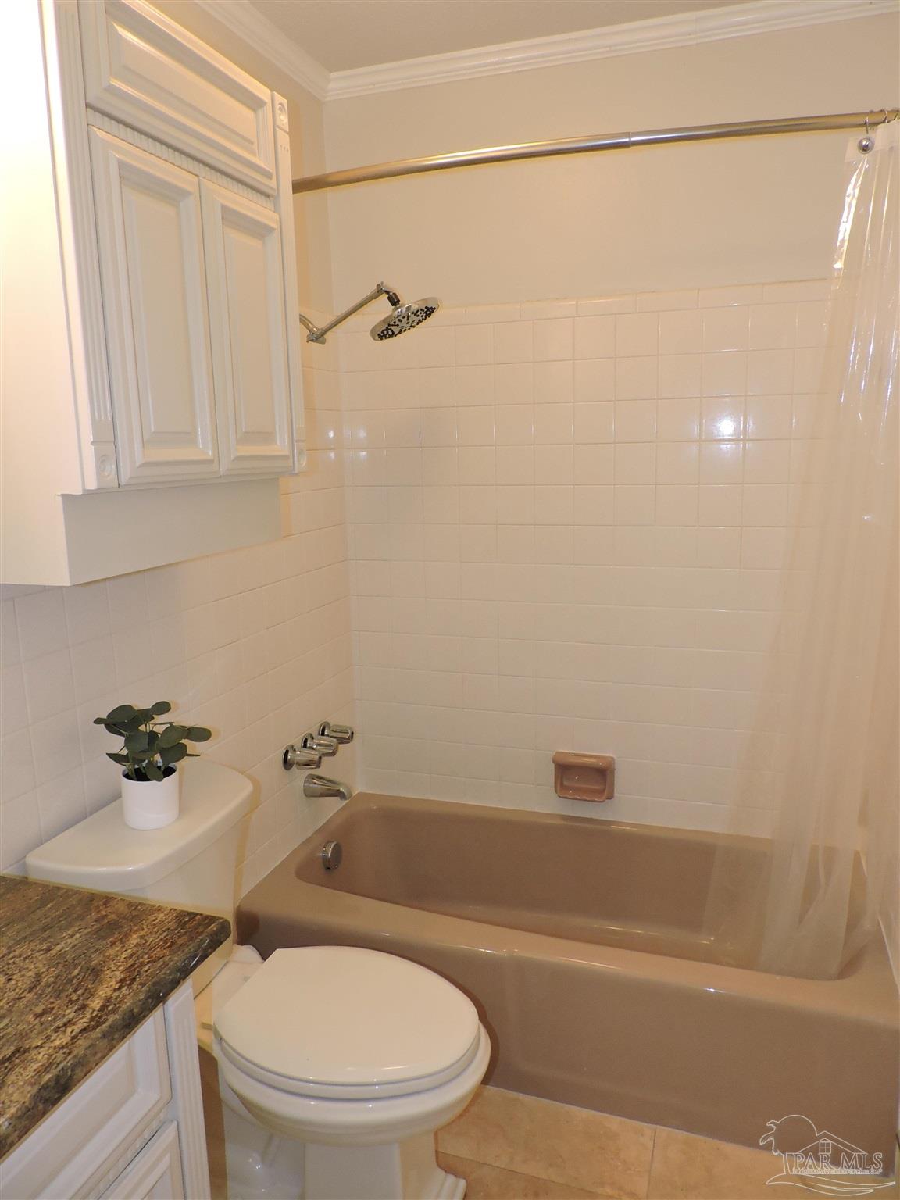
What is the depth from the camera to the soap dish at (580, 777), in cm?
239.1
